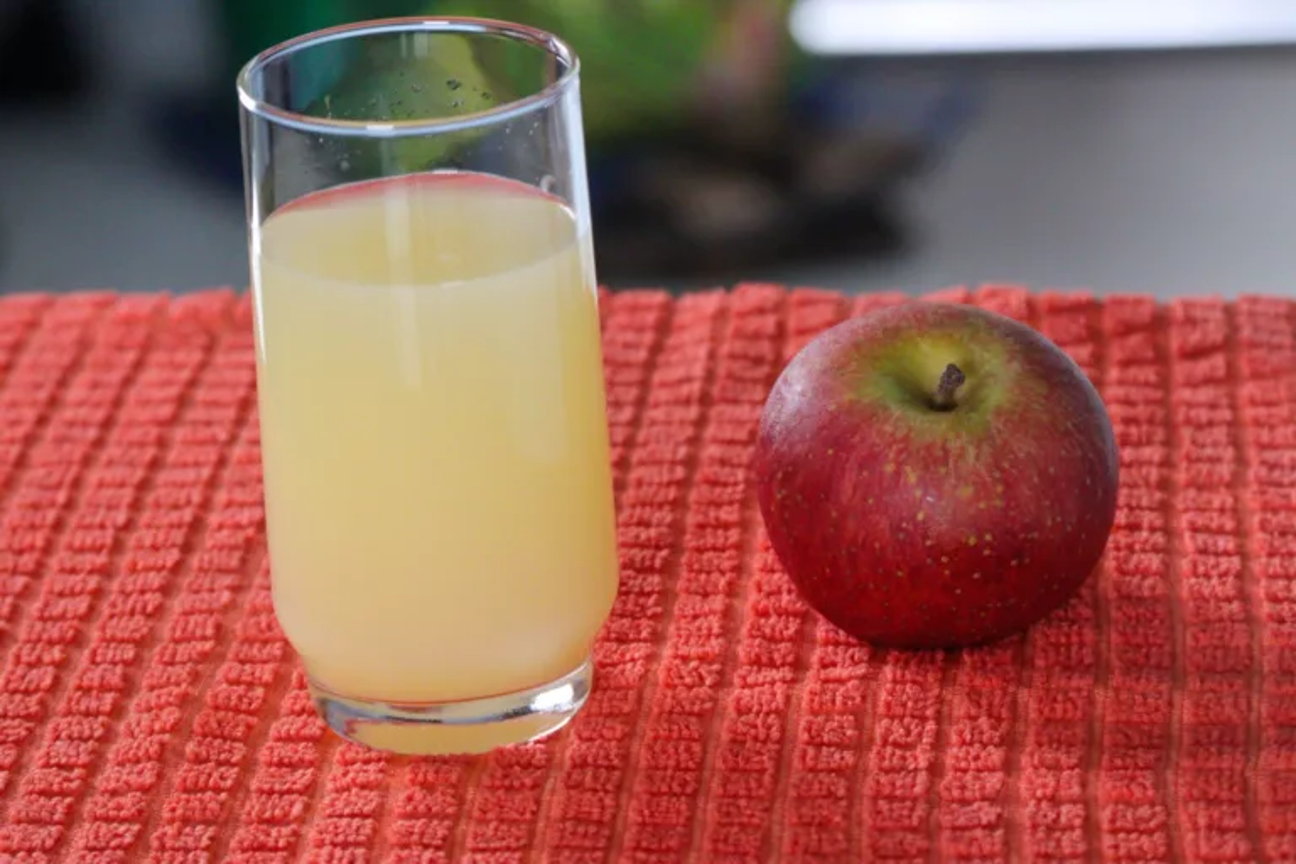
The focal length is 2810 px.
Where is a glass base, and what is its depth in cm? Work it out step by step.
Pixel: (458, 718)
Edge pixels: (329, 728), (583, 704)
Size in the image = sqrt((583 - 329)^2 + (728 - 704)^2) = 255 px
Real size: about 5.1 cm
Depth = focal length * real size / size in the image = 2810 * 5.1 / 255 = 56.2 cm
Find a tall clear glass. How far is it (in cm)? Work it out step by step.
Pixel: (431, 378)
Edge pixels: (405, 19), (456, 748)
Size in the image = sqrt((456 - 405)^2 + (748 - 19)^2) = 731 px
Real size: about 14.1 cm
Depth = focal length * real size / size in the image = 2810 * 14.1 / 731 = 54.2 cm
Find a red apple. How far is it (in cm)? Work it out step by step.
Pixel: (935, 475)
Edge pixels: (756, 448), (1114, 505)
Size in the image = sqrt((1114 - 756)^2 + (505 - 448)^2) = 363 px
Real size: about 7.5 cm
Depth = focal length * real size / size in the image = 2810 * 7.5 / 363 = 58.1 cm
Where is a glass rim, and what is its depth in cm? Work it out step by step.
Pixel: (415, 124)
Edge pixels: (240, 90), (577, 66)
Size in the image = sqrt((577 - 240)^2 + (90 - 66)^2) = 338 px
Real size: about 6.4 cm
Depth = focal length * real size / size in the image = 2810 * 6.4 / 338 = 53.2 cm
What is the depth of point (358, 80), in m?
0.56
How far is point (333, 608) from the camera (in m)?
0.55
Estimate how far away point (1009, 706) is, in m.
0.57
